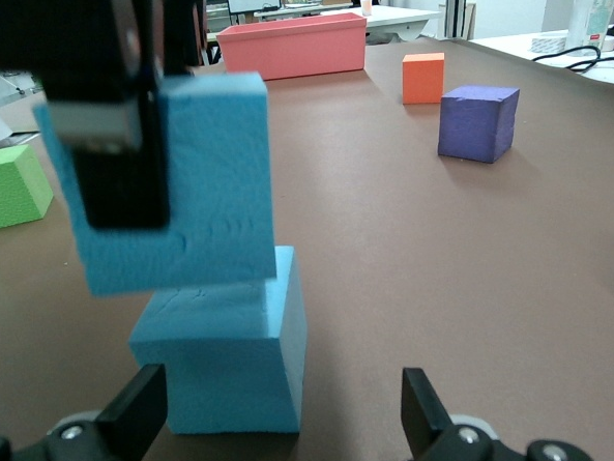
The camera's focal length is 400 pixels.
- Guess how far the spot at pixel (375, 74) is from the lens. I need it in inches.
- Roughly 33.4 in.
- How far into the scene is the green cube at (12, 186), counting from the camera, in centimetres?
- The green cube at (12, 186) sits about 37.8 cm away.
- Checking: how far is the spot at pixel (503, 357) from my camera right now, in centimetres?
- Around 19.9 cm.
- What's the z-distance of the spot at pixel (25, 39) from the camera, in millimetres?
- Its depth is about 83 mm.
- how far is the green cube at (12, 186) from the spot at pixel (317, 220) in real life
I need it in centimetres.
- My estimate is 29.0 cm.
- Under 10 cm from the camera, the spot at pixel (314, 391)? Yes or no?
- No
